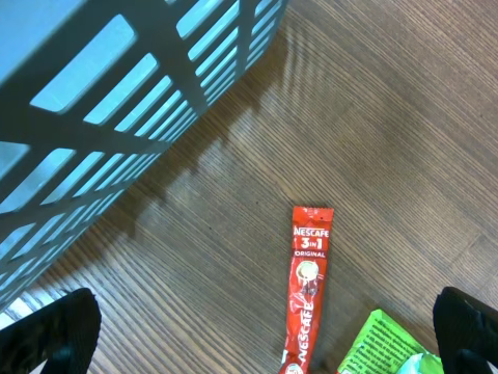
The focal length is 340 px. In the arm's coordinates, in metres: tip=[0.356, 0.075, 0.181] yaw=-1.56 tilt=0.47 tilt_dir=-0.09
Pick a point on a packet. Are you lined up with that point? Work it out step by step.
Packet: at (312, 218)
Spot straight below the gripper: (256, 228)
Offset right in the image: about 0.047 m
Offset up in the image: about 0.009 m
Image right, in the arm's axes = (cos(yaw), sin(yaw)) = (cos(-1.56), sin(-1.56)) = (0.011, -1.000)
Image up, in the arm's axes = (-sin(yaw), cos(yaw)) = (1.000, 0.011)
Move = offset right * image right + offset up * image up = 0.047 * (0.011, -1.000) + 0.009 * (1.000, 0.011) = (0.010, -0.047) m
New position = tip + move = (0.356, 0.075) + (0.010, -0.047) = (0.366, 0.028) m
Length of the move = sqrt(0.010^2 + (-0.047)^2) = 0.048 m
Lined up (within 0.02 m)? 0.048 >= 0.02, so no
